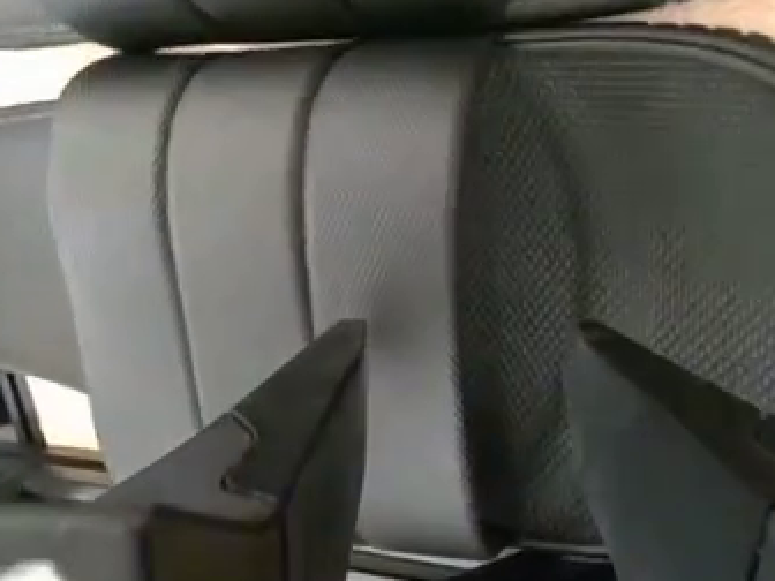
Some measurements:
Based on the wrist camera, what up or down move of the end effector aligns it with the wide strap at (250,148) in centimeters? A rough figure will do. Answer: About 2 centimetres up.
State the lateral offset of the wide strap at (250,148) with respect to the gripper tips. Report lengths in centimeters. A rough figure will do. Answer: 3 centimetres to the left to line up with the wide strap at (250,148).
